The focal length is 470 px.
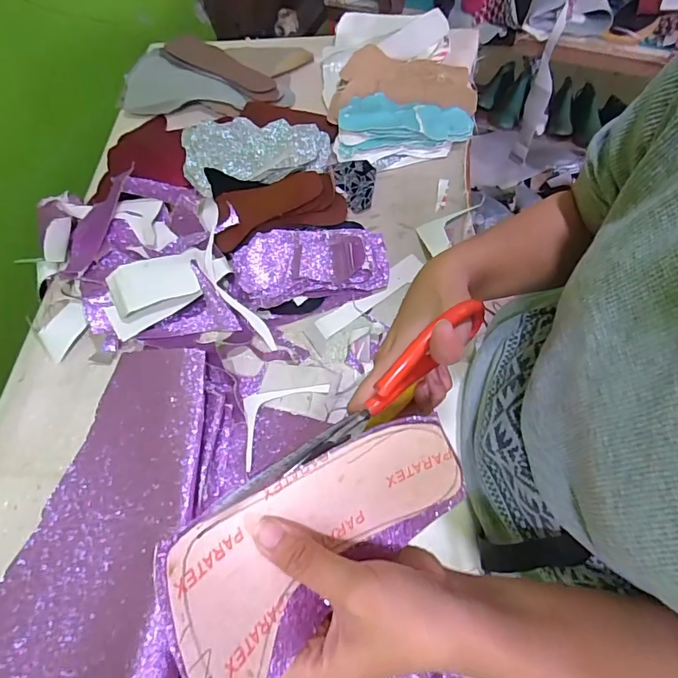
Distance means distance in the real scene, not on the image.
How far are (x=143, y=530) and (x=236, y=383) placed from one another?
0.176 m

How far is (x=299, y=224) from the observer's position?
658 mm

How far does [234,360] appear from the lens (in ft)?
2.029

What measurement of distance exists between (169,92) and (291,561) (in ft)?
2.663

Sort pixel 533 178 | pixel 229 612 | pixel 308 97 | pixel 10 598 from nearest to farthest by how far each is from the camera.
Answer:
pixel 229 612 → pixel 10 598 → pixel 308 97 → pixel 533 178

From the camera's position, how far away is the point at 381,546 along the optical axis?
262 mm

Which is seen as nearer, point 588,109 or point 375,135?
point 375,135

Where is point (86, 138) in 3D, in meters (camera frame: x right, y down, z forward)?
(-0.676, -0.540, 1.255)

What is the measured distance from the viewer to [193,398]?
0.564 metres

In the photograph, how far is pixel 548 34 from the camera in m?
0.924

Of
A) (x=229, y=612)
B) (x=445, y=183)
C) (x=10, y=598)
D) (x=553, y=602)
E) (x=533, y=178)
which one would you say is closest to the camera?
(x=229, y=612)

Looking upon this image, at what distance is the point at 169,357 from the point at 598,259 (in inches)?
19.01

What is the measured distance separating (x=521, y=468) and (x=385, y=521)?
0.582 ft

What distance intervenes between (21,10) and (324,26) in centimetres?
106.7

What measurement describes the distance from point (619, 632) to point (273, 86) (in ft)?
2.724

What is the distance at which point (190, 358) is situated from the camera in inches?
22.80

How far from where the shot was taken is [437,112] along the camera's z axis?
0.685 m

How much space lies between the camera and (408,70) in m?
0.727

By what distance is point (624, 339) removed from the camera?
0.249 metres

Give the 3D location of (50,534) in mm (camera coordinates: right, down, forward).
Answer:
(-303, 204, 533)

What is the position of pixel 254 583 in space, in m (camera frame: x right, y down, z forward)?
(-0.039, 0.114, 0.235)

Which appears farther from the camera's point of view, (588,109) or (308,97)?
(588,109)

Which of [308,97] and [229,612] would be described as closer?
[229,612]
